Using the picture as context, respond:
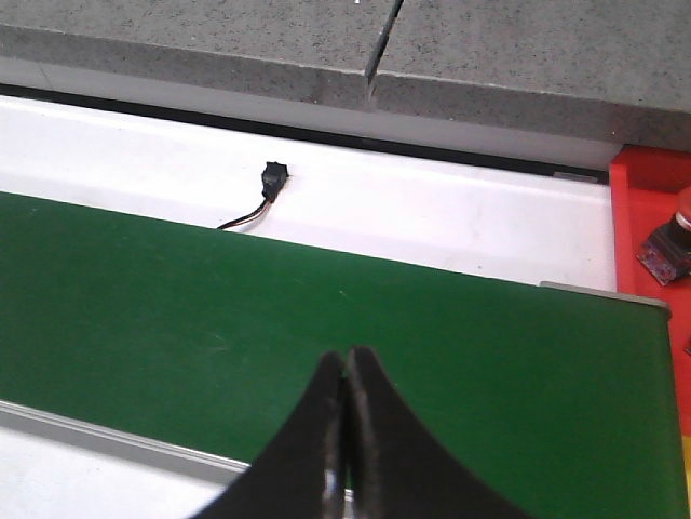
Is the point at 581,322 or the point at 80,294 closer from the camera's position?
the point at 581,322

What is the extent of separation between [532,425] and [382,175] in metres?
0.275

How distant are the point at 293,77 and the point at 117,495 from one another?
0.345 meters

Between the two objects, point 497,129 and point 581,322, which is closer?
point 581,322

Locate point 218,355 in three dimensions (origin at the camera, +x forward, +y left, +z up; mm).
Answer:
(323, 75, -65)

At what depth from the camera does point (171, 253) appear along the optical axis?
36.9 centimetres

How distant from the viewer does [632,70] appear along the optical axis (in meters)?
0.429

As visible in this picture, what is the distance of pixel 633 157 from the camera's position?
0.447 meters

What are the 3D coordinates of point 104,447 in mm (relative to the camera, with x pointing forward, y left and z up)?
(338, 150, -126)

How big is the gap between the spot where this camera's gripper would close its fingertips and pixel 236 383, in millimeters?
212

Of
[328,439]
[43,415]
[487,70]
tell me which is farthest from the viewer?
[487,70]

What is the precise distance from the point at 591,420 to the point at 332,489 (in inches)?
10.71

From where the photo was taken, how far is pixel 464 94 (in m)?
0.437

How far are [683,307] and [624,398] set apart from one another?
14.8cm

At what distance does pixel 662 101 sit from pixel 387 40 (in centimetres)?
22.5

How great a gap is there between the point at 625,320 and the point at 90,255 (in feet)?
1.155

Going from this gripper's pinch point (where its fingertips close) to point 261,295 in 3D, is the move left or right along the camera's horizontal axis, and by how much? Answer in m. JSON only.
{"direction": "left", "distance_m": 0.055}

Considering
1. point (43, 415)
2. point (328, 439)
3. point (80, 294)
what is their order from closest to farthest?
point (328, 439)
point (43, 415)
point (80, 294)

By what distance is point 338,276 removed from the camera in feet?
1.154

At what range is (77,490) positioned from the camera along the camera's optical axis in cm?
34.7

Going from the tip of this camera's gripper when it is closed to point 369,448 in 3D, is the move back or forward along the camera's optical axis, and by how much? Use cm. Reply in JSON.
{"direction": "back", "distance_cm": 4.1}

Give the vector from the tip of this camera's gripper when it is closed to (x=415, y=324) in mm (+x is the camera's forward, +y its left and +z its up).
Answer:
(212, -42, -16)

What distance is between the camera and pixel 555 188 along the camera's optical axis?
483mm

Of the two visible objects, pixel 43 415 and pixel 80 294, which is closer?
pixel 43 415

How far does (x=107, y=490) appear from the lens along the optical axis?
346 mm

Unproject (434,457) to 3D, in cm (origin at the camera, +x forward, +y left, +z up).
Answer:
(7.2, -1.2, -2.8)

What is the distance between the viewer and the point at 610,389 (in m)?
0.301
